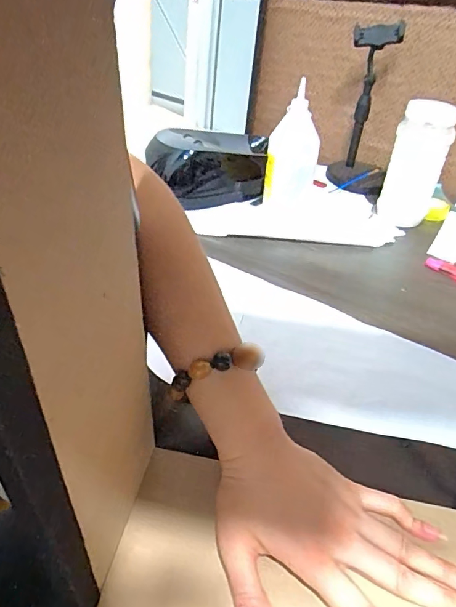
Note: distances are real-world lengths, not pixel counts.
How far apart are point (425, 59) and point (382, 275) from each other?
401mm

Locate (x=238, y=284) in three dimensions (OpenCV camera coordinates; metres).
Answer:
(0.013, -0.024, 0.558)

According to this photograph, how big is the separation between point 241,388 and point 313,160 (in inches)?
18.01

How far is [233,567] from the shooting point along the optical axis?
27.4cm

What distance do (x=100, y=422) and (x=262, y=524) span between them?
13.4cm

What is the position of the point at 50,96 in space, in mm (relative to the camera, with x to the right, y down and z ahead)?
(-71, -83, 177)

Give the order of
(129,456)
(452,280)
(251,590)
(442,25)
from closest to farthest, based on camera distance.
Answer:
(251,590), (129,456), (452,280), (442,25)

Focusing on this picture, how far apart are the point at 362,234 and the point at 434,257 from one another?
0.110 meters

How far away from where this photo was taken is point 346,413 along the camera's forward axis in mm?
412

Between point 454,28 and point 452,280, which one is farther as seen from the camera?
point 454,28

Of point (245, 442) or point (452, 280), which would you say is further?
point (452, 280)

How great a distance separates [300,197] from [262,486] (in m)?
0.514

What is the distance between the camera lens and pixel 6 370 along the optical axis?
0.149 metres

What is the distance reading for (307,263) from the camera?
0.618 metres

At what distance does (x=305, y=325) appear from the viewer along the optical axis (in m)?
0.503

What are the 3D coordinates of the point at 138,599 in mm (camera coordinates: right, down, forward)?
(-56, 184, 273)

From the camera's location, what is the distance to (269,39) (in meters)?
0.933

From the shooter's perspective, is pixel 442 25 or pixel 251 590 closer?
pixel 251 590

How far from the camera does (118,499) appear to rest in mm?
283

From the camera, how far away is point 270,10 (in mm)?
896

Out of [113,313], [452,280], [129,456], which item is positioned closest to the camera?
[113,313]

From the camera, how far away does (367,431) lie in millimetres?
397

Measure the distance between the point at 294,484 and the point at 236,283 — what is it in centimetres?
29.8
